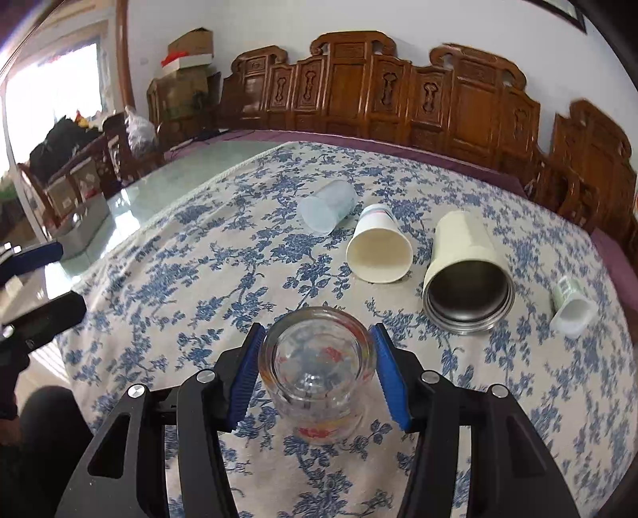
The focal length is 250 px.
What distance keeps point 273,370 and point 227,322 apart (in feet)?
0.516

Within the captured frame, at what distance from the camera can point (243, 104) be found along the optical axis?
1.455 meters

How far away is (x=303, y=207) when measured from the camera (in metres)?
0.328

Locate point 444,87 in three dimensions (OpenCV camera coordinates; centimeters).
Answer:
(63.0, -90.3, 85.1)

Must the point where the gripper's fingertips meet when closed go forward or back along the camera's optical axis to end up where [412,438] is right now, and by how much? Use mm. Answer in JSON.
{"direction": "forward", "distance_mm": 20}

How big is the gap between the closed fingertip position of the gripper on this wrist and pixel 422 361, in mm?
128

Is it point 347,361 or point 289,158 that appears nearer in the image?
point 347,361

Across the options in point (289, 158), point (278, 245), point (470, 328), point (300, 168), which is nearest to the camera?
point (470, 328)

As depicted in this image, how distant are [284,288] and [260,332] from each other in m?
0.161

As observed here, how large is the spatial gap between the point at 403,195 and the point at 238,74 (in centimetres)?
177.3

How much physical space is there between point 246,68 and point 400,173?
5.358 feet

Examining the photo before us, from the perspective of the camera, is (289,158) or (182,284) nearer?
(182,284)

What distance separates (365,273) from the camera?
272mm

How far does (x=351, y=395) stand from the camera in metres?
0.091

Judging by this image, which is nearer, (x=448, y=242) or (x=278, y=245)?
(x=448, y=242)

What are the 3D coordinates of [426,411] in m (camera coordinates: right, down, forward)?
(0.035, 0.046, 0.064)

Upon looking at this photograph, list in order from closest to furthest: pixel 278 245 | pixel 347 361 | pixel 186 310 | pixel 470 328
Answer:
pixel 347 361 → pixel 470 328 → pixel 186 310 → pixel 278 245

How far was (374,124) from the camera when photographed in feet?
3.691

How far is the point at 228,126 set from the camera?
159.5 cm

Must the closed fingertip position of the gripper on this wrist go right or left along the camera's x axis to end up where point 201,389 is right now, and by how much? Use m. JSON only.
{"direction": "left", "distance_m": 0.040}

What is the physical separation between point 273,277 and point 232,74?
1947 mm

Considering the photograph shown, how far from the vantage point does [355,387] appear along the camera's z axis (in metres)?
0.092

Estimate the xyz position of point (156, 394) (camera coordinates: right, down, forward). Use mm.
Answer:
(-59, 46, 66)

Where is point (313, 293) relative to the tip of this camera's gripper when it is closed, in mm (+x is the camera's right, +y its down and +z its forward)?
(-6, -10, 135)

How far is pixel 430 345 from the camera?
21.1 cm

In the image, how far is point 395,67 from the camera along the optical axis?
913 millimetres

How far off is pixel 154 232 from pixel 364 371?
1.407ft
